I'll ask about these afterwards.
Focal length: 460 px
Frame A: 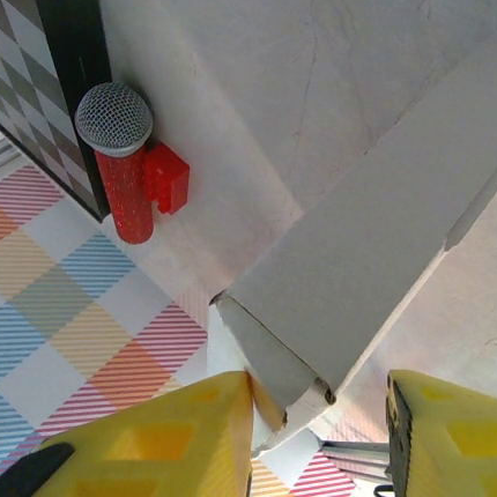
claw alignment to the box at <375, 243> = Right 1.3 cm, up 2.2 cm.
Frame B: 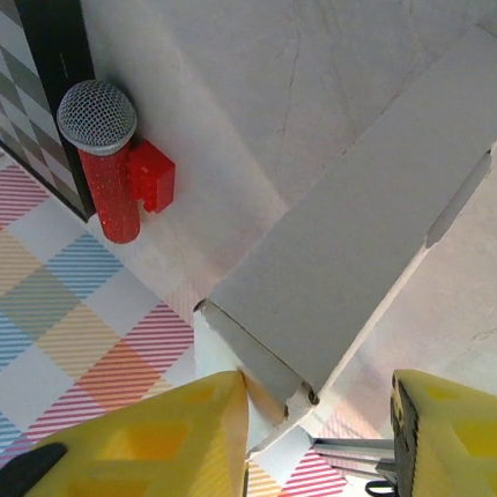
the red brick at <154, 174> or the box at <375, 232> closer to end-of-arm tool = The box.
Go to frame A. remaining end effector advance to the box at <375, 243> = 2.3 cm.
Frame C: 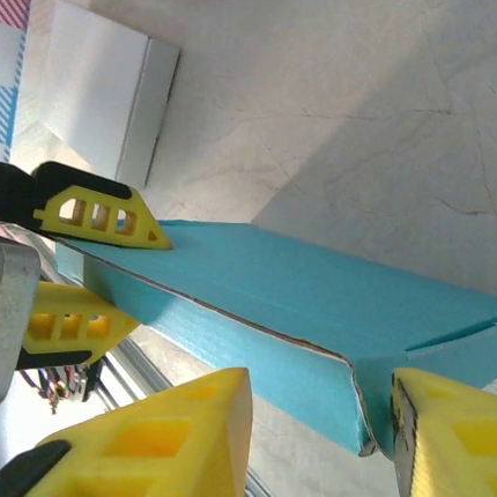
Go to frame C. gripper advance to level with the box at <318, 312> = 4.8 cm.
